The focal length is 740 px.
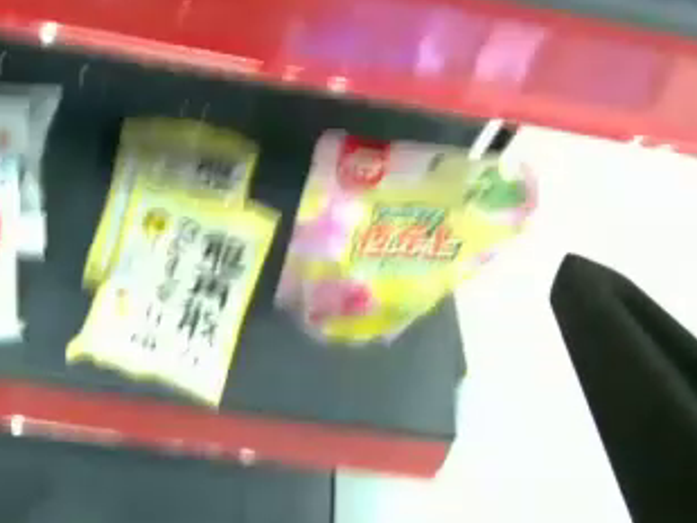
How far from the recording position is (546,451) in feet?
4.46

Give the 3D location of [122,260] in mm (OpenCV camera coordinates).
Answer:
(-194, 0, 623)

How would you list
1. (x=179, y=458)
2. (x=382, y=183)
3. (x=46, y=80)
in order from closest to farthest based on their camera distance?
(x=382, y=183)
(x=46, y=80)
(x=179, y=458)

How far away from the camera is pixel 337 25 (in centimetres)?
26.6

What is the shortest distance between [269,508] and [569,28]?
2.803ft

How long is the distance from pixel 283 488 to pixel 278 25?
861 mm

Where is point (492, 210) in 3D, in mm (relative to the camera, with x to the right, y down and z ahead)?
(103, -35, 575)

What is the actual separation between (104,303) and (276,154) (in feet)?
0.84

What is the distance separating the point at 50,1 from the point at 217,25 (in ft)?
0.19

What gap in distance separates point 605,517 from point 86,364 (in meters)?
1.05

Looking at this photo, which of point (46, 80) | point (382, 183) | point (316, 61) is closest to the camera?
point (316, 61)

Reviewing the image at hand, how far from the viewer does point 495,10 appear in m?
0.27

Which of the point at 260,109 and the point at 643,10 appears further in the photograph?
the point at 260,109

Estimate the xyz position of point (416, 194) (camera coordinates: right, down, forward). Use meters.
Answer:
(0.047, -0.046, 0.558)

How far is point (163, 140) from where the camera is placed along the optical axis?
0.72 metres

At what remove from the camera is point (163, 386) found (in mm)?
598

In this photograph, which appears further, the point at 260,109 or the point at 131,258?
the point at 260,109

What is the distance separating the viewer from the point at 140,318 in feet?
1.97

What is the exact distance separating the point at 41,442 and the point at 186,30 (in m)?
0.83

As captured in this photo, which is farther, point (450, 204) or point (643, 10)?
point (450, 204)

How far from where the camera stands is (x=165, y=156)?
27.73 inches

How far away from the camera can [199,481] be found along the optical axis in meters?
0.98

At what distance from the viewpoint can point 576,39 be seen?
0.28 m
